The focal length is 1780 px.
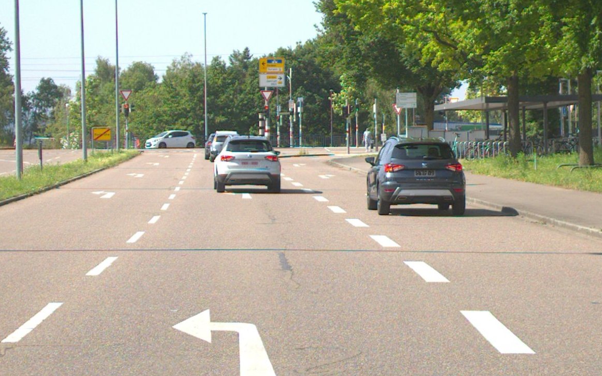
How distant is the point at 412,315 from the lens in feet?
48.0

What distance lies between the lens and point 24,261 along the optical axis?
67.6 ft

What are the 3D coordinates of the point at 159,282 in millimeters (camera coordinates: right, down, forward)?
(-1399, 925, 17631)

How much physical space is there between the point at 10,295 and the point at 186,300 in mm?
1690

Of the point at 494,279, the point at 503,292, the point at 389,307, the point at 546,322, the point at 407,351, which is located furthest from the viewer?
the point at 494,279

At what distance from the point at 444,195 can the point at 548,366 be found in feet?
73.3

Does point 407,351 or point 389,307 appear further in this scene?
point 389,307

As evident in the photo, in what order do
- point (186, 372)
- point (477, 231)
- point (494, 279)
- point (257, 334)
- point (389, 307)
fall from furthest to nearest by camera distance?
point (477, 231), point (494, 279), point (389, 307), point (257, 334), point (186, 372)

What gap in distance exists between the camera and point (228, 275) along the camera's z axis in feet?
60.3

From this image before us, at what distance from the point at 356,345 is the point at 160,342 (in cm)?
141

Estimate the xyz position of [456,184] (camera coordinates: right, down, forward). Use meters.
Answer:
(2.98, -0.07, 33.98)

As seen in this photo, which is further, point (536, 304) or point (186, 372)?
point (536, 304)

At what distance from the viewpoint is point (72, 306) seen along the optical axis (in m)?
15.2

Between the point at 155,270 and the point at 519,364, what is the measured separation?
26.4ft

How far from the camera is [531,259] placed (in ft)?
71.0

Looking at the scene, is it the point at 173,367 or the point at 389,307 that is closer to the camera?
the point at 173,367

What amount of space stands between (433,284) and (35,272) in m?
4.35

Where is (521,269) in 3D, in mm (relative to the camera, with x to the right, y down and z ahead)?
(2462, 909, 19840)

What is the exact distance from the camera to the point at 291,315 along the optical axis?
14.5 m

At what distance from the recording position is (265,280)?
17765mm

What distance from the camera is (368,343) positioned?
12627mm

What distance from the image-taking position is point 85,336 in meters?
13.0

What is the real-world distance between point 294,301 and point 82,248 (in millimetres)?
7618
